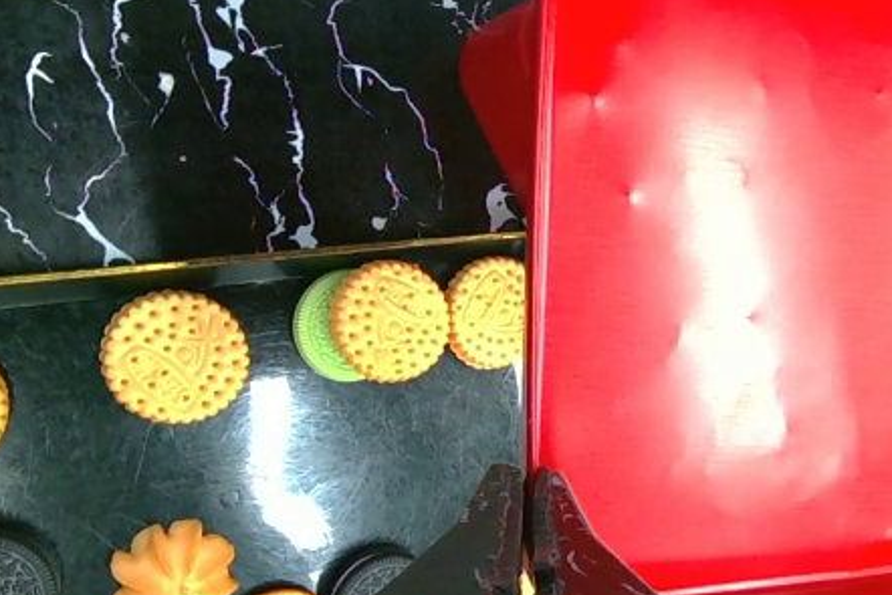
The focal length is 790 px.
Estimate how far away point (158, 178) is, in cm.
27.7
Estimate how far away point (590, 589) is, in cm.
8.6
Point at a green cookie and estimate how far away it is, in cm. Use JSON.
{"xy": [313, 337], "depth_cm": 30.0}
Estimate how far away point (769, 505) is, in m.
0.170
